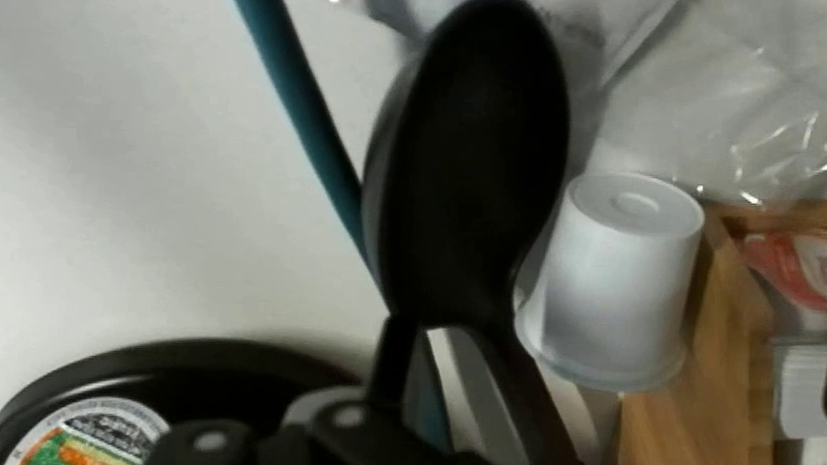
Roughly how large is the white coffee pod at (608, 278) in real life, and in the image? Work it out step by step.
Actual span ≈ 5.9 cm
Edge pixels: (593, 388), (623, 174)
Span in the image = √((623 - 593)² + (388 - 174)²) = 216 px
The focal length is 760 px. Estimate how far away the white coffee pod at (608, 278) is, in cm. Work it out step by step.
Distance = focal length × actual span / span in the image = 760 × 5.9 / 216 = 20.8 cm
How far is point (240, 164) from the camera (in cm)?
19.9
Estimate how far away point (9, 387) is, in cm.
24.4
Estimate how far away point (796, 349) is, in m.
0.203
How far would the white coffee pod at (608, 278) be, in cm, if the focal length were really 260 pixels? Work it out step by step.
Distance = focal length × actual span / span in the image = 260 × 5.9 / 216 = 7.1 cm
